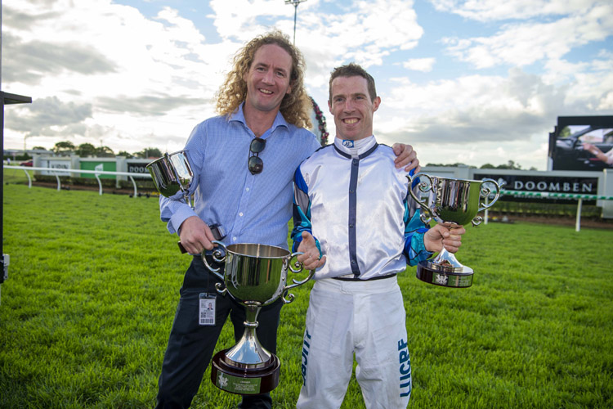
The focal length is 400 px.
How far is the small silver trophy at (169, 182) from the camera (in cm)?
194.2
